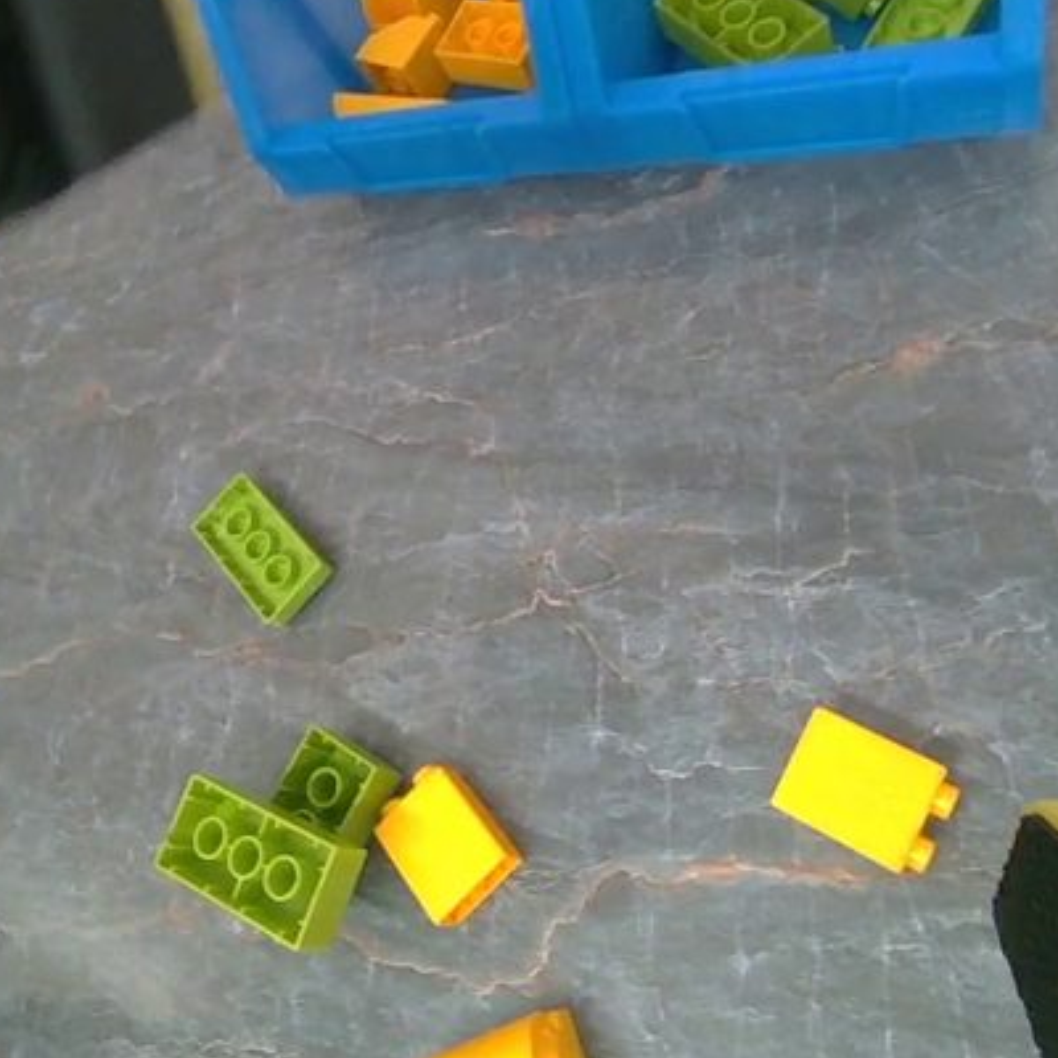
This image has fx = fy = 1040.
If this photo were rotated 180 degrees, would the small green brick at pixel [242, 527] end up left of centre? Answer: no
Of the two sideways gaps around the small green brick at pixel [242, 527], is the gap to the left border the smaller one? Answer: yes
